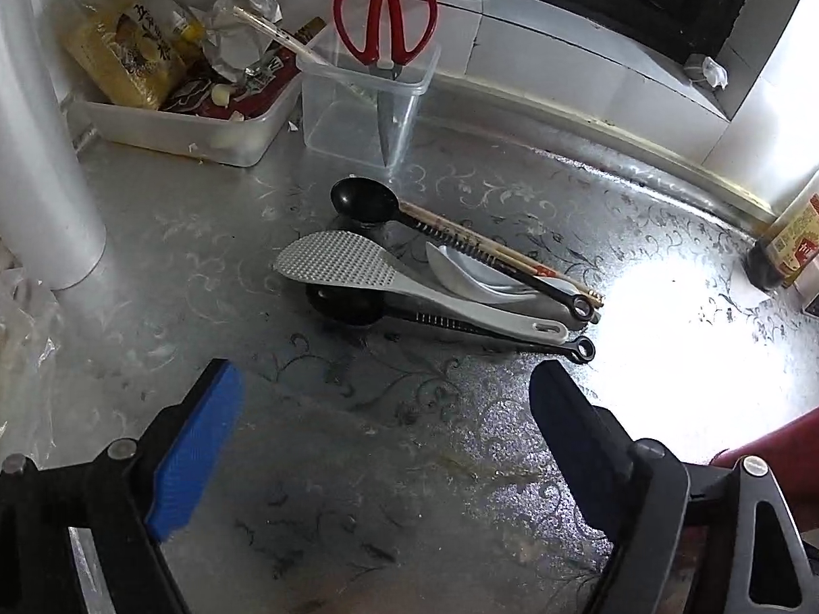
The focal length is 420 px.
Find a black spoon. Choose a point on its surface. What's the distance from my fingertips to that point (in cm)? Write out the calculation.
Where the fingertips would meet: at (382, 361), depth ≈ 13.1 cm
Black spoon: at (359, 199), depth ≈ 29.3 cm
Ahead = object depth - fingertip depth = 29.3 - 13.1 = 16.2 cm
Right of the fingertips ≈ -1.6 cm
Down from the fingertips ≈ -7.3 cm
Total distance = √(ahead² + right² + down²) = √(16.2² + (-1.6)² + (-7.3)²) = 17.8 cm
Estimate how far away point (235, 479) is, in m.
0.189
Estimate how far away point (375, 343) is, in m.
0.251
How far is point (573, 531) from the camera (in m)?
0.190
